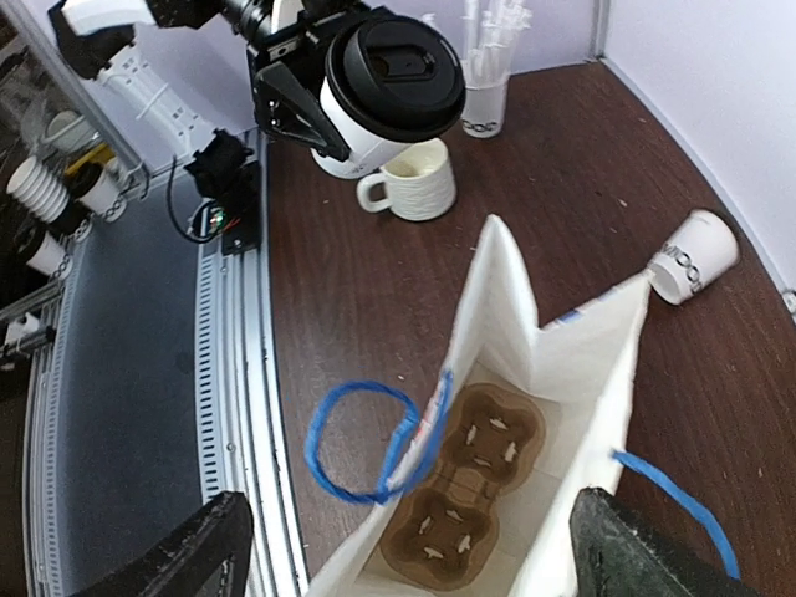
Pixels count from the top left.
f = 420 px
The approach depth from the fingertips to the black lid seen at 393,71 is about 18.5 cm.
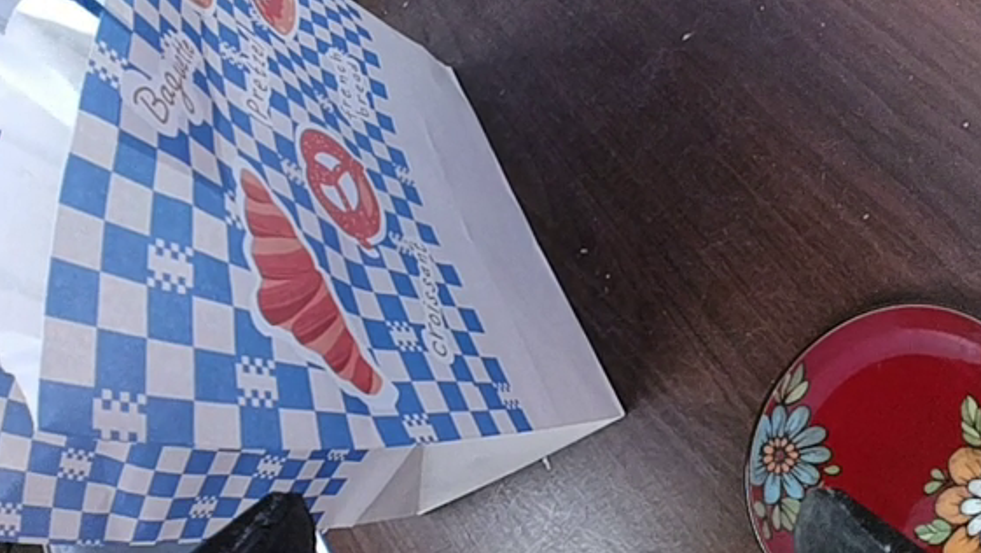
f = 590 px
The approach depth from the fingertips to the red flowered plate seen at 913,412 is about 12.2 cm.
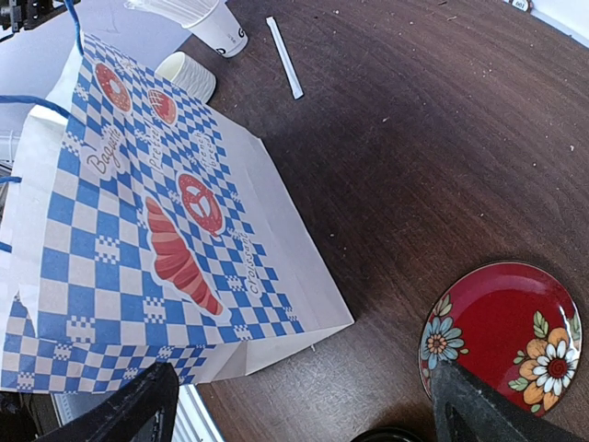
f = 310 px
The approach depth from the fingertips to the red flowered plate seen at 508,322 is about 11.0 cm.
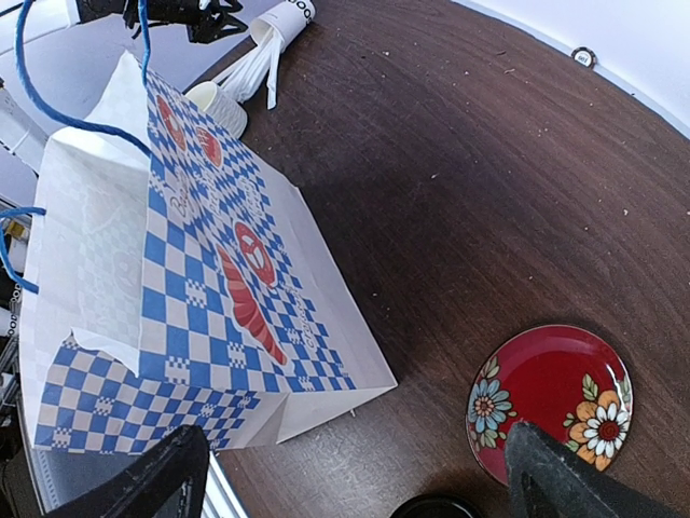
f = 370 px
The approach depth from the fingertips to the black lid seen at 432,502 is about 9.0 cm.
